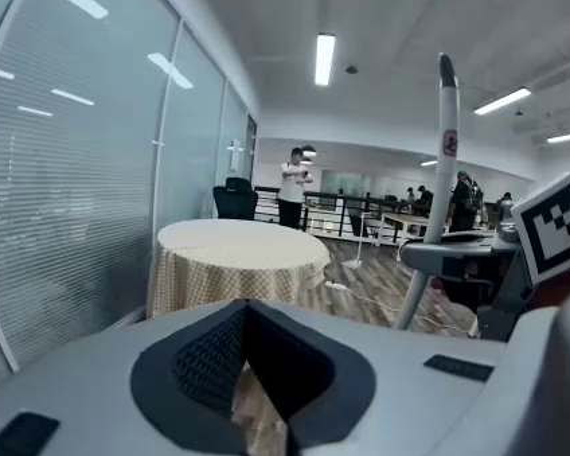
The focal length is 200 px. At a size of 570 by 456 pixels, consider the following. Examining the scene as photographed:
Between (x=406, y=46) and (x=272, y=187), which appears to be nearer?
(x=406, y=46)

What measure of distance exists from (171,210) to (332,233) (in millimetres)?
3820

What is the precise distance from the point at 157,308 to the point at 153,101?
4.263ft

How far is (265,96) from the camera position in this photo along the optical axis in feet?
12.79

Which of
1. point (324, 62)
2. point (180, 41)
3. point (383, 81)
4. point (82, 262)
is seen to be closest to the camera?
point (82, 262)

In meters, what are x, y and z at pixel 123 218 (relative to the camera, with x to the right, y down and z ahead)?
(-0.981, -0.033, 1.002)

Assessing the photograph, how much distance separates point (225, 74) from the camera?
77.75 inches

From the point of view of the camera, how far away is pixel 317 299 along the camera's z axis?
207.2cm

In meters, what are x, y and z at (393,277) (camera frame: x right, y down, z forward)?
(1.536, 0.717, 2.826)

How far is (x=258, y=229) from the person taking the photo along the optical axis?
1470mm

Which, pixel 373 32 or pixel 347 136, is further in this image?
pixel 347 136

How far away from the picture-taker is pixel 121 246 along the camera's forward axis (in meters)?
1.03

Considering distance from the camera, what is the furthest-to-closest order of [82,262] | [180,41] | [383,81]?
[383,81]
[180,41]
[82,262]

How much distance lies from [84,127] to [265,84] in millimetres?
4231

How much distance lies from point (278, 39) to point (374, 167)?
3.39 metres

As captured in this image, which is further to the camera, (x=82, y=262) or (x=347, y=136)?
(x=347, y=136)

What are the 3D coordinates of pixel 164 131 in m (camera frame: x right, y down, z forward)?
(-0.864, -0.705, 1.209)

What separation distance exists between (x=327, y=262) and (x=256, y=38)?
145.44 inches

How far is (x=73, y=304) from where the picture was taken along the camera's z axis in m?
0.70

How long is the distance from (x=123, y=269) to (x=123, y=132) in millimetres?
878

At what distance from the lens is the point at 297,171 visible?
3.16m

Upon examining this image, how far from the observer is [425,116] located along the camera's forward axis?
12.165 ft

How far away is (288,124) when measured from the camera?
406.5 cm
